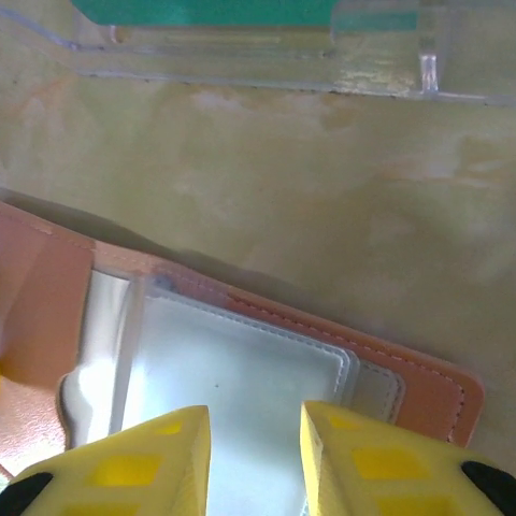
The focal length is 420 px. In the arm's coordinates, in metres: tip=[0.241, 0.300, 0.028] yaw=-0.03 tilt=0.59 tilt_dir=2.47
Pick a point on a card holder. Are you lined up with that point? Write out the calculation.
Card holder: pixel (40, 266)
Going straight down, the gripper lands at: (275, 402)
Gap right in the picture ≈ -0.083 m
Gap up in the picture ≈ 0.032 m
Picture right, in the arm's axes = (cos(yaw), sin(yaw)) = (cos(-0.03), sin(-0.03)) = (1.000, -0.030)
Picture up, in the arm's axes = (-sin(yaw), cos(yaw)) = (0.030, 1.000)
Move = gap right × picture right + gap up × picture up = -0.083 × (1.000, -0.030) + 0.032 × (0.030, 1.000) = (-0.082, 0.034) m
Target = tip + move = (0.241, 0.300) + (-0.082, 0.034) = (0.159, 0.334) m
Length of the move = √((-0.082)² + 0.034²) = 0.089 m
Lined up (within 0.02 m)? 0.089 ≥ 0.02, so no
